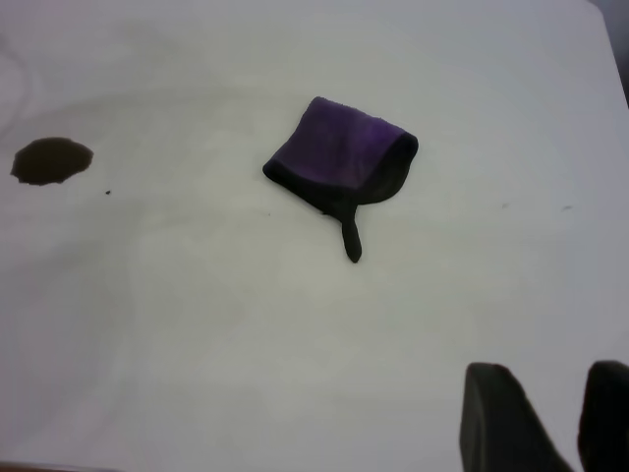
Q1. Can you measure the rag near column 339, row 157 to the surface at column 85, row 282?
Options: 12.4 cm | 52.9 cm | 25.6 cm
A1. 25.6 cm

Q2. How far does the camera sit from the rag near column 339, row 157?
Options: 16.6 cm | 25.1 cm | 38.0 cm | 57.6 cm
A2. 57.6 cm

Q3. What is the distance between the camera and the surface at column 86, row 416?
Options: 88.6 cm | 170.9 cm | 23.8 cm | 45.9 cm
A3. 45.9 cm

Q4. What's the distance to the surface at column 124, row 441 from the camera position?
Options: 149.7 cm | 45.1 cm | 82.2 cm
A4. 45.1 cm

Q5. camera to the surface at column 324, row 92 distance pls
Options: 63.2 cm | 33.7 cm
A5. 63.2 cm

